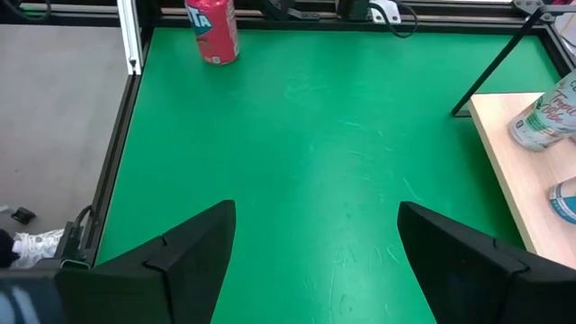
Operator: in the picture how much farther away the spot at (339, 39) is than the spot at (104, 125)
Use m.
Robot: 0.105m.
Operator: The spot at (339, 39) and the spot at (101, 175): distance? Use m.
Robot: 0.438m.
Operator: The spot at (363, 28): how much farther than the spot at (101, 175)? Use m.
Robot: 0.152m.
